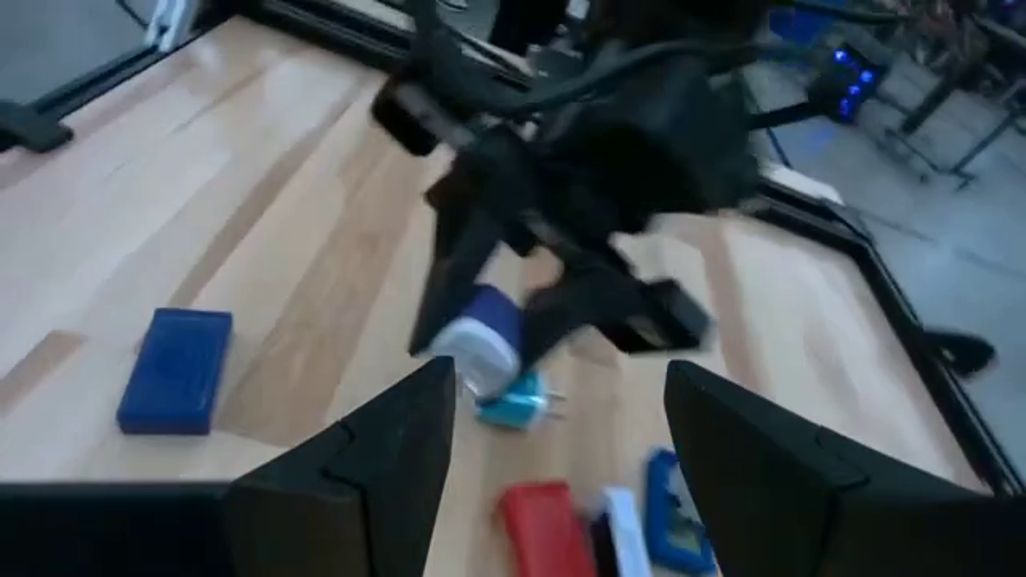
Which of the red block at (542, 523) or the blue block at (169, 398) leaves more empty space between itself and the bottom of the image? the blue block
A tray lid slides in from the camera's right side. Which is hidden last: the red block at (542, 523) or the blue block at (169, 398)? the blue block
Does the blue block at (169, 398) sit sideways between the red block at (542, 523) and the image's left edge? yes
